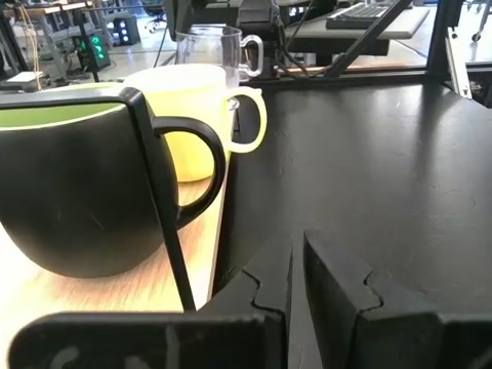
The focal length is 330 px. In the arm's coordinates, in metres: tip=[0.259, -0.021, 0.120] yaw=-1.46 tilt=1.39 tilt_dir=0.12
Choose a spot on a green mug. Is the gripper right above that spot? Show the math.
Green mug: at (70, 186)
Going straight down, the gripper lands: below the picture
Gap right in the picture ≈ -0.107 m
Gap up in the picture ≈ 0.053 m
Picture right, in the arm's axes = (cos(yaw), sin(yaw)) = (cos(-1.46), sin(-1.46)) = (0.111, -0.994)
Picture up, in the arm's axes = (-sin(yaw), cos(yaw)) = (0.994, 0.111)
Move = gap right × picture right + gap up × picture up = -0.107 × (0.111, -0.994) + 0.053 × (0.994, 0.111) = (0.041, 0.112) m
New position = tip + move = (0.259, -0.021) + (0.041, 0.112) = (0.300, 0.091) m
Distance to move = √(0.041² + 0.112²) = 0.119 m
Lined up (within 0.02 m)? 0.119 ≥ 0.02, so no
